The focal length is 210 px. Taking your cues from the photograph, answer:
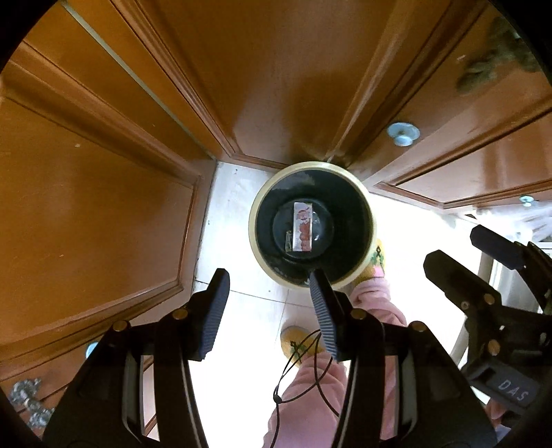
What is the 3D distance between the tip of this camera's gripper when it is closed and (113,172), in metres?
0.24

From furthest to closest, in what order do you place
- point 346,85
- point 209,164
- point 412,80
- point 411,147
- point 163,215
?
point 209,164 → point 163,215 → point 411,147 → point 346,85 → point 412,80

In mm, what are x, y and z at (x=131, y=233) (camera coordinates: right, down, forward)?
(-222, 27, 285)

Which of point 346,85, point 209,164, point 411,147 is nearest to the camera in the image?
point 346,85

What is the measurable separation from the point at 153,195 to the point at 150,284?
177 mm

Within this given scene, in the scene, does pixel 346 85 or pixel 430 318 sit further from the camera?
pixel 430 318

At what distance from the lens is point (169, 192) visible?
37.7 centimetres

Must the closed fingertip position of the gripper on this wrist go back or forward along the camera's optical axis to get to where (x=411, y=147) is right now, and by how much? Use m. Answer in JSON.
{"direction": "forward", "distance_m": 0.082}

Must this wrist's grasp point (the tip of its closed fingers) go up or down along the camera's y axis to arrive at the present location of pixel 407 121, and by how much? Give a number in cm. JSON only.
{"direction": "up", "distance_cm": 12.9}

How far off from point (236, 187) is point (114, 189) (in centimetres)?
39.5

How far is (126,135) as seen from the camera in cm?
21.4

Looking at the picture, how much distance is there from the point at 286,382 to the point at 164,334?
697 millimetres

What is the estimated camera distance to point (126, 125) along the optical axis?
0.20 m

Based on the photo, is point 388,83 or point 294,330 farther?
point 294,330

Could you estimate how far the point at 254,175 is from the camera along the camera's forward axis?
1.961ft

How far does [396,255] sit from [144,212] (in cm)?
66.3

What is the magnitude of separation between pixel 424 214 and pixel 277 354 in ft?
2.13

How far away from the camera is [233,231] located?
0.60m

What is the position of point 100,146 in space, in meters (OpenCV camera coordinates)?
(-0.201, -0.082, 0.179)

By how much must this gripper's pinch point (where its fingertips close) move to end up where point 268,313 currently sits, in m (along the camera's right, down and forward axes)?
(-0.007, 0.250, 0.448)

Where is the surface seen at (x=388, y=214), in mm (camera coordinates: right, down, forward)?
(353, -5, 571)

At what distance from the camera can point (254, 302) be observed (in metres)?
0.58

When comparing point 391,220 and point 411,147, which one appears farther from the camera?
point 391,220

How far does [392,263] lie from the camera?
0.57 metres

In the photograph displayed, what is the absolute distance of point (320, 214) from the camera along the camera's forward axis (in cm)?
55.1

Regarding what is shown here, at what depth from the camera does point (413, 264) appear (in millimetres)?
562

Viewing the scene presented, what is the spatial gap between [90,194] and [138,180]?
9.8 cm
